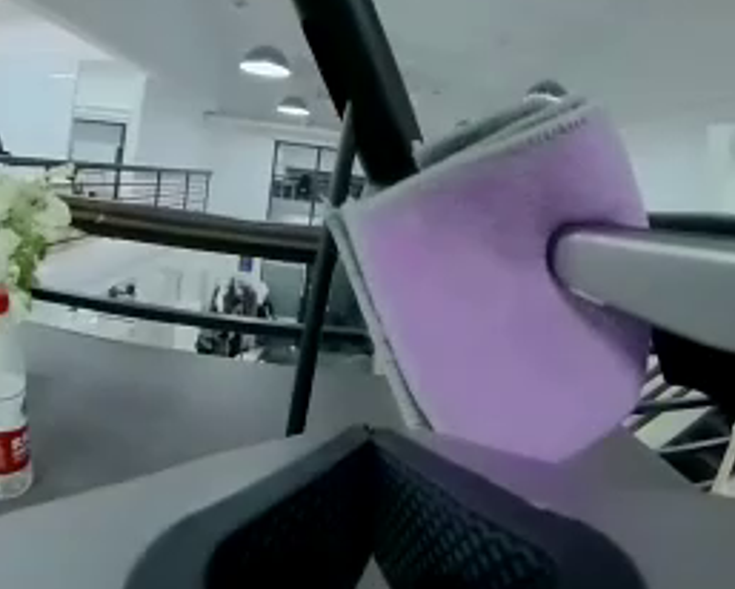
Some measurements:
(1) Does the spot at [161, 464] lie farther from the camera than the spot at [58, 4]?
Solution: no
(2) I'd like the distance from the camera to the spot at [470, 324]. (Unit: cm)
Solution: about 17.1 cm
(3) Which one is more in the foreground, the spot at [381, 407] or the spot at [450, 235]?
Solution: the spot at [450, 235]
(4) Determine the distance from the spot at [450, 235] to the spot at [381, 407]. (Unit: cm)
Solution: about 62.4 cm
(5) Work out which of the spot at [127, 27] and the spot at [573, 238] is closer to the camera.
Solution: the spot at [573, 238]
